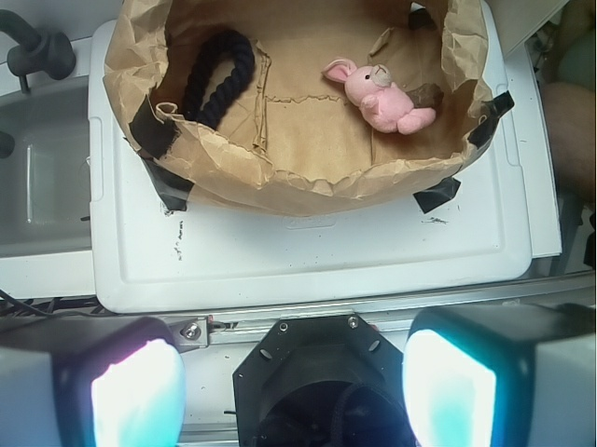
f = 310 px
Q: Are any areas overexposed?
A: Yes, the glowing areas at the lower left and lower right are washed out to near white.
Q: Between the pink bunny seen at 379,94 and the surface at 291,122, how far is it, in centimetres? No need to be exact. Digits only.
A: 8
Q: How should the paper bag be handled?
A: Hold it gently by its rim and avoid pulling hard, since the paper could tear.
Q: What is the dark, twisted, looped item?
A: A loop of thick rope
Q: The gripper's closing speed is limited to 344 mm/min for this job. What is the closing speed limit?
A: The closing speed limit is 344 mm/min.
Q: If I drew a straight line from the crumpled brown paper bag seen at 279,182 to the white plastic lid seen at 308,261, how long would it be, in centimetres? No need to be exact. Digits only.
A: 14
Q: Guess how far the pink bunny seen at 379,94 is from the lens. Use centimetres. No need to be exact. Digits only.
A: 25
